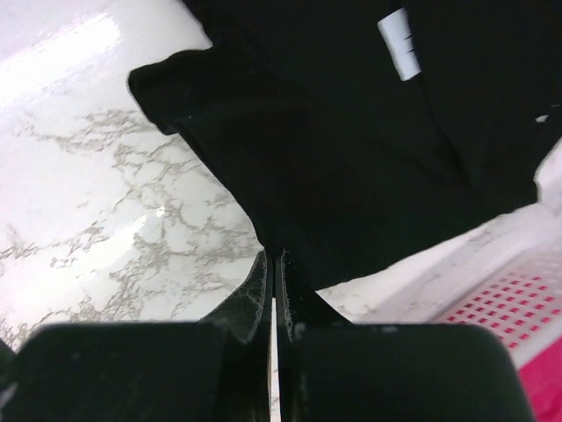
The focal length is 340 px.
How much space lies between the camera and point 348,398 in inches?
1.17

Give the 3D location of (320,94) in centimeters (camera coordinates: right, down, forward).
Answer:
(3.1, -8.6, 25.2)

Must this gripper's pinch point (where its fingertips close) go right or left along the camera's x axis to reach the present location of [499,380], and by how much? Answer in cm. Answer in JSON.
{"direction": "right", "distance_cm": 2.2}

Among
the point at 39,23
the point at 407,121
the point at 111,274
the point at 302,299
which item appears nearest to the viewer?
the point at 302,299

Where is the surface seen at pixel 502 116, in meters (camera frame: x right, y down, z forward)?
(0.194, -0.083, 0.295)

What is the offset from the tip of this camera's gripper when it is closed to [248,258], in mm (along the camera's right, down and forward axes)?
(-22, 15, 118)

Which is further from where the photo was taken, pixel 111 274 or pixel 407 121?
pixel 407 121

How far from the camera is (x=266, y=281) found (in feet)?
0.35

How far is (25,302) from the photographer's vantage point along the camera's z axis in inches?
9.07

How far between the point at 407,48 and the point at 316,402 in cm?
28.9

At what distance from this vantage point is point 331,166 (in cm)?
26.4

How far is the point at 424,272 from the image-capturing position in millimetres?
316

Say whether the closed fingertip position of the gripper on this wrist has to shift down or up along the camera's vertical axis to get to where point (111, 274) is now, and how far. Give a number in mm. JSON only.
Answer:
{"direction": "down", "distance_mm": 24}

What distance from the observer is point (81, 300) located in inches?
9.44

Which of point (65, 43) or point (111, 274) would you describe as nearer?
point (65, 43)

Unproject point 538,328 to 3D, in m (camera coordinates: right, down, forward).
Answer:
(0.182, 0.082, 0.239)

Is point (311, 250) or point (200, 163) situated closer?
point (200, 163)

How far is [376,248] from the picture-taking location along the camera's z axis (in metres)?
0.29

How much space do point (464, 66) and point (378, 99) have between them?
79 mm

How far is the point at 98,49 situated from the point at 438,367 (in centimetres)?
25.1

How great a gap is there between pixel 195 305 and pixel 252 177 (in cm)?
10.8

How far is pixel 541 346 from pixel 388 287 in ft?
0.37

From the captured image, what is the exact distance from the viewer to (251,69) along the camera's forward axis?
240mm

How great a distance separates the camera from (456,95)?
276 mm

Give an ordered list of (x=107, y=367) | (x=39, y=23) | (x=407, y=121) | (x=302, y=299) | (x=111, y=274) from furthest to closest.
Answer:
1. (x=407, y=121)
2. (x=111, y=274)
3. (x=39, y=23)
4. (x=302, y=299)
5. (x=107, y=367)

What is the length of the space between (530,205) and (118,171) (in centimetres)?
37.3

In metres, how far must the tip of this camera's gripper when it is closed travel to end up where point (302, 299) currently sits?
0.06
